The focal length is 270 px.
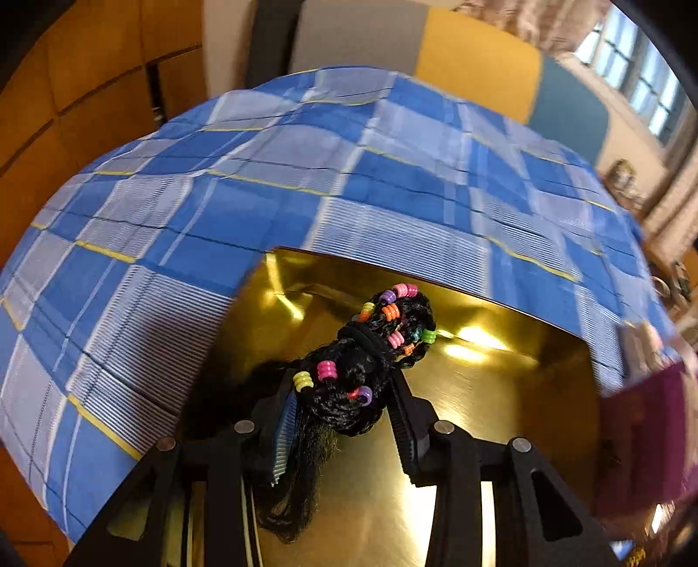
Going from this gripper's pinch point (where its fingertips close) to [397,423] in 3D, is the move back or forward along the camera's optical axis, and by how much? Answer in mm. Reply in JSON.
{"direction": "back", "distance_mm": 45}

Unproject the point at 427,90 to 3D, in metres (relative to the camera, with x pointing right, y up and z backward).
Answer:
(0.183, 0.462, -0.421)

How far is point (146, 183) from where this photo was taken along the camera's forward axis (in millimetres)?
277

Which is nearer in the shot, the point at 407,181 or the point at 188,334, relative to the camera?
the point at 188,334

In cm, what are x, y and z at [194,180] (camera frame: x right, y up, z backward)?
(-17.9, 14.9, -26.2)

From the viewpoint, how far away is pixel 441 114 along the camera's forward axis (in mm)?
401

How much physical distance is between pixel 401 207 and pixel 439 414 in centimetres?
21.3

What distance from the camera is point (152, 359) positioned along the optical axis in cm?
17.3

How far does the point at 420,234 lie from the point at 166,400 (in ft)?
0.882

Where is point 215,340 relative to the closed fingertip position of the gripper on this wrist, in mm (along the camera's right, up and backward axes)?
(-70, 15, -5)

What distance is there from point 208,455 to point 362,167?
1.119ft

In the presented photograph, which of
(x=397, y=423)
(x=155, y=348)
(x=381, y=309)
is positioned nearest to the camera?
(x=397, y=423)

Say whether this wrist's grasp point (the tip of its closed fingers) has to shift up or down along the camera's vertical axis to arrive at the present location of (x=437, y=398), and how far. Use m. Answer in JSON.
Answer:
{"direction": "down", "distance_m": 0.033}

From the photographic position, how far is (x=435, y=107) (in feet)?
1.327

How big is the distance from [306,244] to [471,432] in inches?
8.26

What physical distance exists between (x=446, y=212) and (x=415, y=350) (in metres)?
0.220

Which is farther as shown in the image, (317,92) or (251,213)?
(317,92)

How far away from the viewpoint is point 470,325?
0.187 metres

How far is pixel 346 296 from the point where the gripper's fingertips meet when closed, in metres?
0.079

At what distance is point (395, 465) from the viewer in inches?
6.01

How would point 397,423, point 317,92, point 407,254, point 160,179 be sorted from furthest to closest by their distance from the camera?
1. point 317,92
2. point 160,179
3. point 407,254
4. point 397,423

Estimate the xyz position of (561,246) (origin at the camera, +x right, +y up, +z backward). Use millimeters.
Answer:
(324, 87, -294)

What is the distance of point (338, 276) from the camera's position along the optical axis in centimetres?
18.3

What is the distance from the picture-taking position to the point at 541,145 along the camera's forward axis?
0.499 metres

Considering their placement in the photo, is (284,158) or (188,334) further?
(284,158)

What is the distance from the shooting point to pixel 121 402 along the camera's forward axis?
0.149 meters

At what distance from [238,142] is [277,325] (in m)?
0.326
